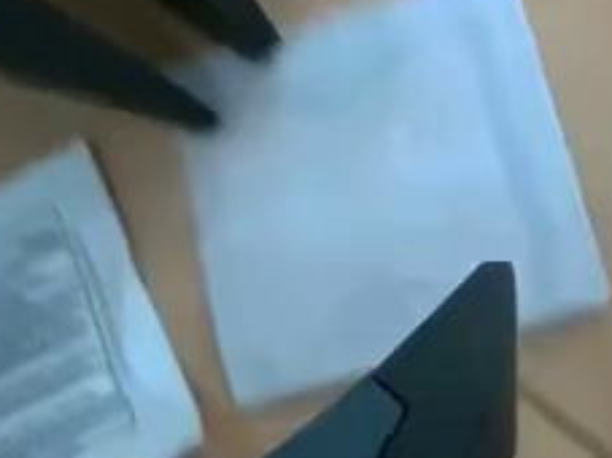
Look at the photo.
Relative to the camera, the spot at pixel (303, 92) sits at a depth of 15.3 centimetres.
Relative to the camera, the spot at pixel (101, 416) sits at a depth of 16.0 centimetres.
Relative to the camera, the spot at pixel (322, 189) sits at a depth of 15.1 centimetres.
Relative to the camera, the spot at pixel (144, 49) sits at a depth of 16.4 centimetres.
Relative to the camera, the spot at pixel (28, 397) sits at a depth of 16.5 centimetres.
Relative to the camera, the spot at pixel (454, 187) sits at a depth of 14.3 centimetres.
